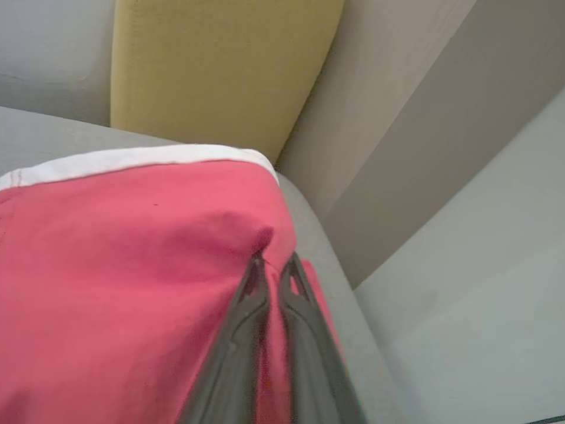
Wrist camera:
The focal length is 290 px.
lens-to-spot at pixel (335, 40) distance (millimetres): 461
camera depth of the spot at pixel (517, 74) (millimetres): 360
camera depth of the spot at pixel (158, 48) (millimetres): 392
